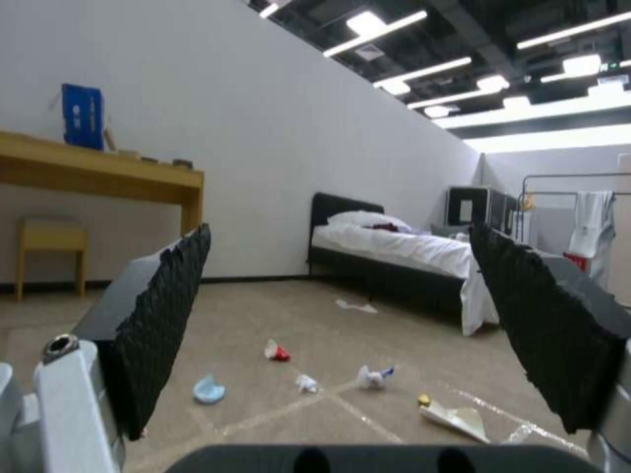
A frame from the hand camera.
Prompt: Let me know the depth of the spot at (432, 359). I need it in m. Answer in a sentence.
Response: It's about 1.9 m away.

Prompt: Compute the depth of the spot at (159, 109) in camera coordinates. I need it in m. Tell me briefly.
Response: Roughly 2.7 m from the viewpoint.

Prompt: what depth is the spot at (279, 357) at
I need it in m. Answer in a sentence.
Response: It's 1.7 m away.

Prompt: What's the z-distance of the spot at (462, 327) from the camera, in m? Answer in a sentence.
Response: It's roughly 2.7 m from the lens.

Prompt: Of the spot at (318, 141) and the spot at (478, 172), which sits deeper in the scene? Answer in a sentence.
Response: The spot at (478, 172) is further away.

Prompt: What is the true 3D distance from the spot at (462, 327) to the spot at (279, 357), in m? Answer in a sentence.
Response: I'd say 1.8 m.

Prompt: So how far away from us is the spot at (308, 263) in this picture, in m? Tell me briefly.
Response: Somewhere near 3.9 m.

